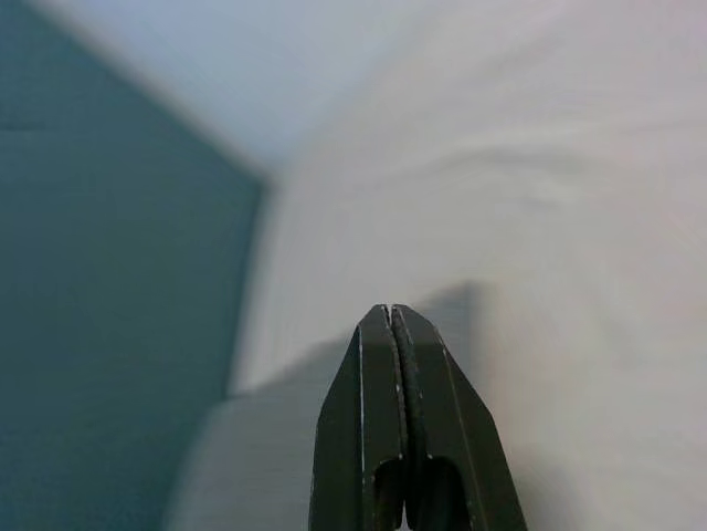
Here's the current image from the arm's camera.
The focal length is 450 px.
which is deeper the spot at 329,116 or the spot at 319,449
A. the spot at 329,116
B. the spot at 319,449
A. the spot at 329,116
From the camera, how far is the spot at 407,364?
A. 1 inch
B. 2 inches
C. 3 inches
C. 3 inches
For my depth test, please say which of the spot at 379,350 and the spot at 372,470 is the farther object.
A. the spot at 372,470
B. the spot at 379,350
B. the spot at 379,350
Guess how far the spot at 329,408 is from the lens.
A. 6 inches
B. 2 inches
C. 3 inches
C. 3 inches
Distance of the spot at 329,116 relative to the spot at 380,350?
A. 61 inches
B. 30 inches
B. 30 inches
